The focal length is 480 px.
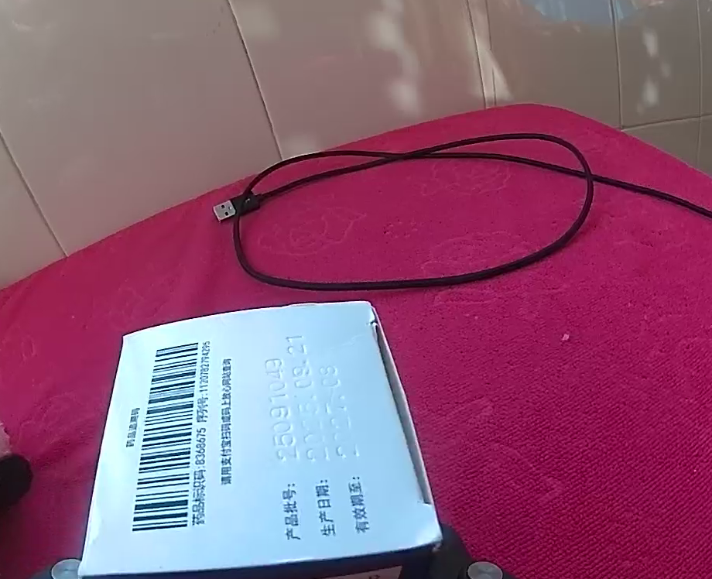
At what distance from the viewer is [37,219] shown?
12.55 inches

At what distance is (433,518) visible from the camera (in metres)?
0.06

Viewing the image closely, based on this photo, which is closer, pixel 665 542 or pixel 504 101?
pixel 665 542

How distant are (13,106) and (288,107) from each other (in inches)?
8.39

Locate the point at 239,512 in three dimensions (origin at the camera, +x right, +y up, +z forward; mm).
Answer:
(-16, -32, 61)

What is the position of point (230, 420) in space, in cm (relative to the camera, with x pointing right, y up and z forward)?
(-2.1, -2.2, 7.6)

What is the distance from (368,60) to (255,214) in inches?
6.55

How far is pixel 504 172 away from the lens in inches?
11.50

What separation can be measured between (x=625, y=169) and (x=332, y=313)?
10.73 inches

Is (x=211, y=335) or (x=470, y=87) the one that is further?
(x=470, y=87)

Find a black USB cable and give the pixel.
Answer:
[436,227]

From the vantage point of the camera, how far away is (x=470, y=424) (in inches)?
6.05

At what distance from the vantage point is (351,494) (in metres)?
0.06

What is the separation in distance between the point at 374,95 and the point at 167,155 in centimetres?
17.2

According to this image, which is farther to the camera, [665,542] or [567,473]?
[567,473]

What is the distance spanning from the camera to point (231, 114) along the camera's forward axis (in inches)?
13.54

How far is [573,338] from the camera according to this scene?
0.17 metres

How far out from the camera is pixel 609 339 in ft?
0.56
